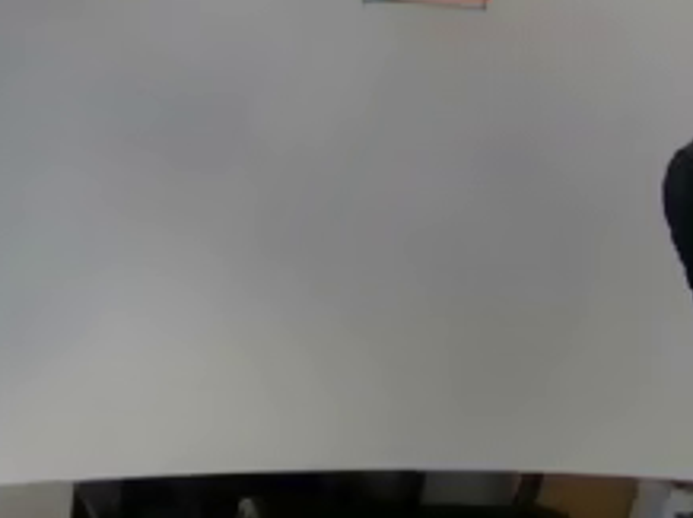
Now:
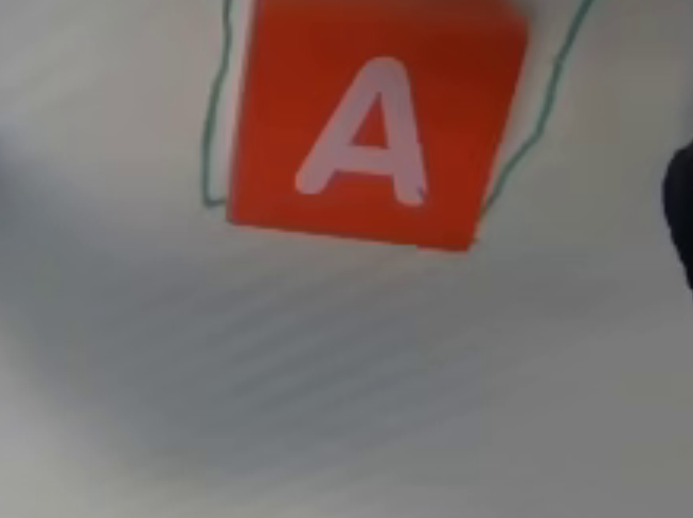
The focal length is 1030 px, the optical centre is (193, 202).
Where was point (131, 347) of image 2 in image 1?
[328, 86]
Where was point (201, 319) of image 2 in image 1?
[362, 65]
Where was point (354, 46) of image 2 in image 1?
out of view
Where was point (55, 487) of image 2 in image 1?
[287, 177]
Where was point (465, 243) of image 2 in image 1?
out of view
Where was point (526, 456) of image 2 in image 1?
[520, 127]
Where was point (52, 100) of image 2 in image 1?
out of view
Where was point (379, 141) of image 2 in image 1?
out of view
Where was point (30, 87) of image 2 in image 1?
out of view
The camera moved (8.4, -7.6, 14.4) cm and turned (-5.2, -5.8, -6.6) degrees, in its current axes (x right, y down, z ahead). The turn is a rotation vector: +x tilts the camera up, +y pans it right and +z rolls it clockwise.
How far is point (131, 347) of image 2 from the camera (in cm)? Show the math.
Match in image 1: (328, 86)
Lens distortion: small
With the camera's turn undone = (328, 86) rotated by (5.2, 5.8, 6.6) degrees = (457, 10)
Shift in y = 10 - 347 = -337 px
Pixels from centre = 10 - 202 = -192 px
Depth = (focal length * move down - pixels from centre * move ahead) / shift = (1030 * (-7.6) - (-192) * 14.4) / (-337) = (-7828 - (-2764.8)) / (-337) = -5063.2 / (-337) = 15.0 cm
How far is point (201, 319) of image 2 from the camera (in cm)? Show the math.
Match in image 1: (362, 65)
Lens distortion: small
With the camera's turn undone = (362, 65) rotated by (5.2, 5.8, 6.6) degrees = (496, -8)
Shift in y = -8 - 319 = -327 px
Pixels from centre = -8 - 202 = -210 px
Depth = (focal length * move down - pixels from centre * move ahead) / shift = (1030 * (-7.6) - (-210) * 14.4) / (-327) = (-7828 - (-3024)) / (-327) = -4804 / (-327) = 14.7 cm
